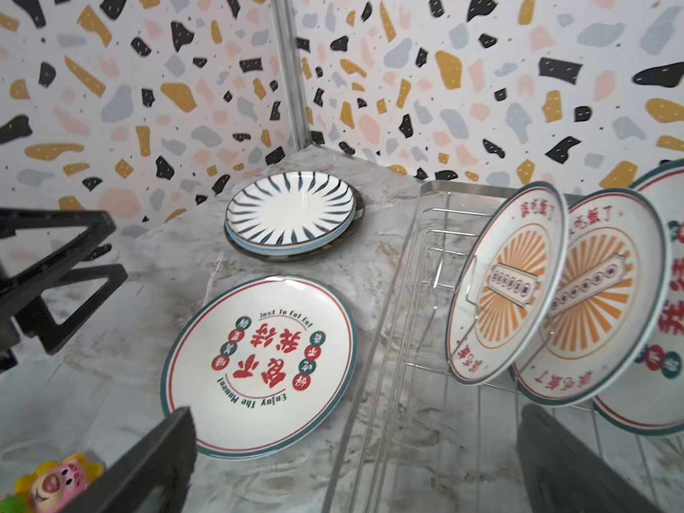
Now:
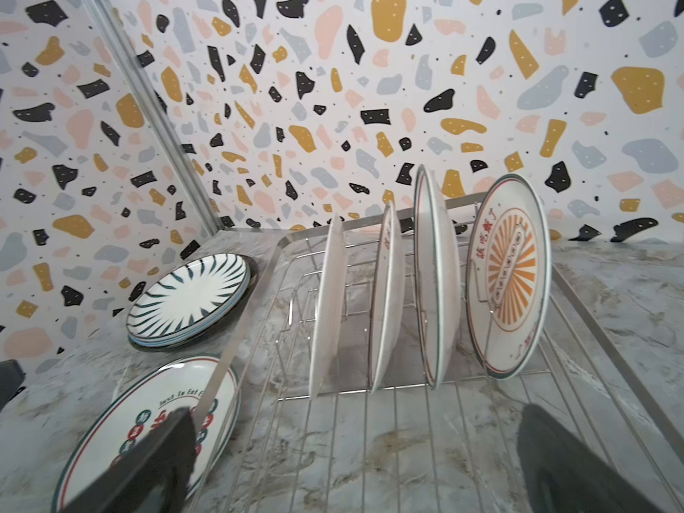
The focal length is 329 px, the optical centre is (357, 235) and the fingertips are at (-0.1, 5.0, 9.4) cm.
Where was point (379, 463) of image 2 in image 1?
[518, 474]
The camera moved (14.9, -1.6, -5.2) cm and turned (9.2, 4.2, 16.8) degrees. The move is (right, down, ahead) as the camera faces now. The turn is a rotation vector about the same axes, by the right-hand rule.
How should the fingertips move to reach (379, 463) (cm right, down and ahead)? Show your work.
Same point in image 1: (518, 474)
Lens distortion: small
Without the rotation = (518, 474) rotated by (-9.2, -4.2, -16.8) degrees = (582, 490)
Parallax in x = 582 - 379 = 203 px
Pixels from centre = 582 - 357 = 225 px
Depth = (focal length × move right - pixels from centre × move ahead) / parallax = (329 × 14.9 - 225 × (-5.2)) / 203 = (4902.1 - (-1170)) / 203 = 6072.1 / 203 = 29.9 cm
Right of the camera ≈ 2.0 cm
Down from the camera ≈ 19.5 cm
From the fingertips = (right, down, depth) - fingertips = (2.0, 19.5, 29.9) - (-0.1, 5.0, 9.4) = (2.1, 14.5, 20.5) cm
Between the fingers? no
